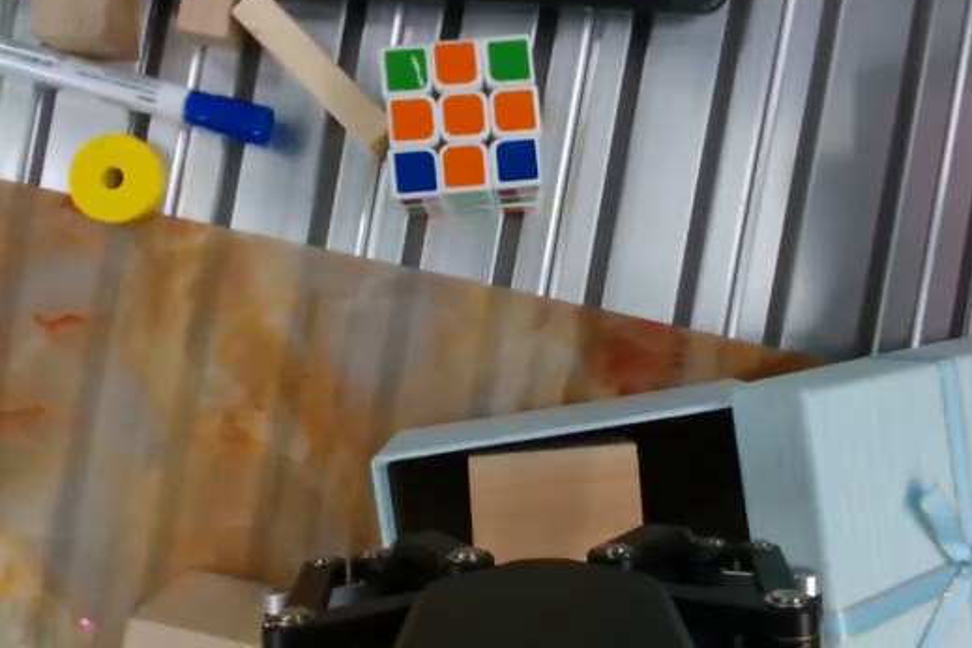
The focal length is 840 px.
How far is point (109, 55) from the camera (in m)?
0.340
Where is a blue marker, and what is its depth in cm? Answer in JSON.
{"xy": [225, 115], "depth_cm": 33.7}
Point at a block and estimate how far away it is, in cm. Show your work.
Position in the image: (553, 497)
Opposite edges: (472, 512), (640, 497)
Span in the image = sqrt((640 - 472)^2 + (512 - 497)^2) = 169 px
True span ≈ 5.9 cm
Depth = focal length * true span / span in the image = 840 * 5.9 / 169 = 29.3 cm
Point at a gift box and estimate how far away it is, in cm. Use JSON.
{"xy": [907, 444], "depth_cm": 28.6}
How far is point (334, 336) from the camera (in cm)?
35.4
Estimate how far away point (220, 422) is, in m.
0.352
